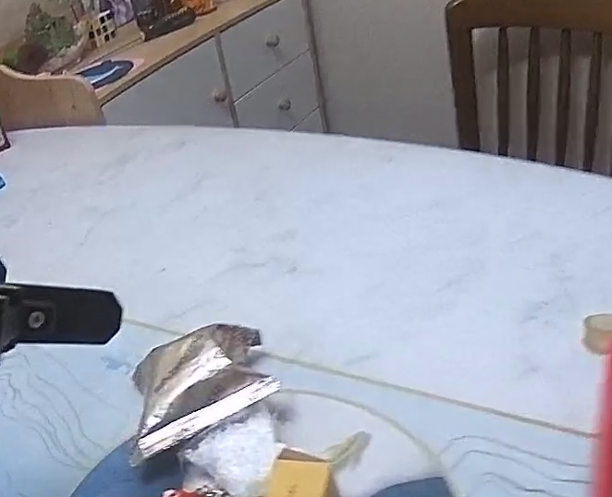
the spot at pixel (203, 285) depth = 54.8 cm.
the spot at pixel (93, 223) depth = 68.1 cm.
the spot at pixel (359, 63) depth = 141.4 cm.
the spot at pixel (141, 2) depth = 124.5 cm.
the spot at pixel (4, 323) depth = 19.3 cm.
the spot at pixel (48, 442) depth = 43.5 cm.
